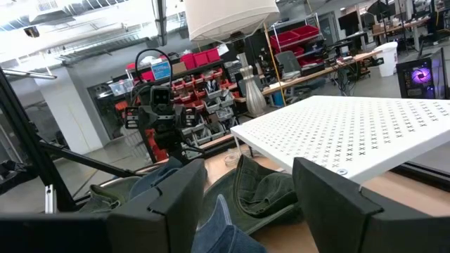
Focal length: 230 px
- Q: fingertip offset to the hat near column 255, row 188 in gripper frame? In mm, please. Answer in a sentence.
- Seen from the gripper's frame, the fingertips reach the hat near column 255, row 188 by moving 49 millimeters to the right, 220 millimeters down and 290 millimeters forward.
